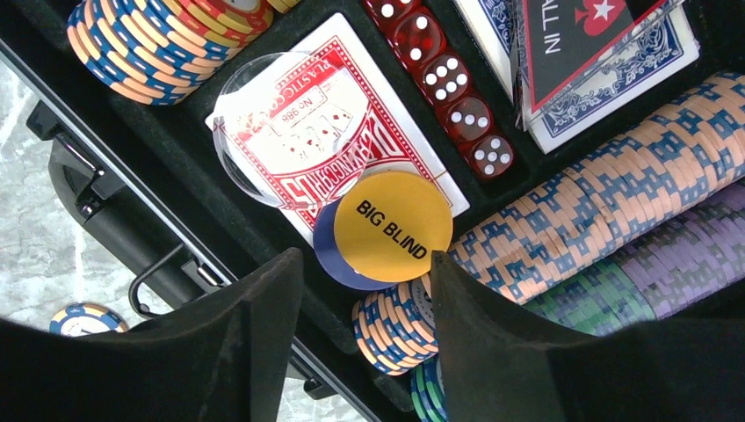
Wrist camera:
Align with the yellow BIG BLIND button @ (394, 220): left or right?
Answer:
From what I can see, right.
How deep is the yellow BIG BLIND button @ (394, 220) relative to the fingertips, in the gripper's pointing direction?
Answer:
Approx. 13 mm.
